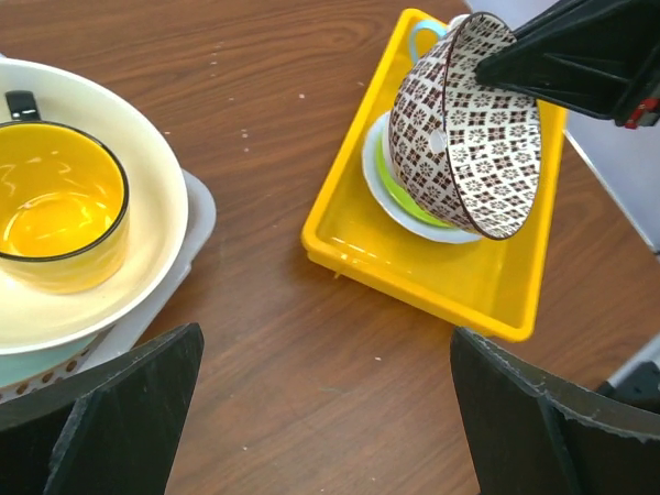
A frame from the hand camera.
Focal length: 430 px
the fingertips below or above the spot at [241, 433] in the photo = Above
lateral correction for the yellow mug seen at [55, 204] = Left
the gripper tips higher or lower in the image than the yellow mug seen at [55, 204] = Lower
